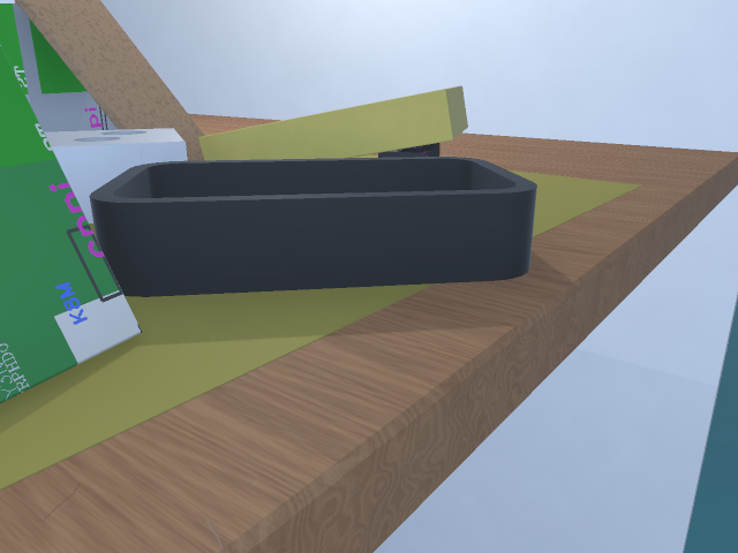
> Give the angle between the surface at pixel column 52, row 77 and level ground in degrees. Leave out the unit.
90
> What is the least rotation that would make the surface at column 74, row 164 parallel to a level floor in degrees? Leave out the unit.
90
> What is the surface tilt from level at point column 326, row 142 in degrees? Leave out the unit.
90
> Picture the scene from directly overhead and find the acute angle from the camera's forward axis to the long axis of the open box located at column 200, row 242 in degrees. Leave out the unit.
82
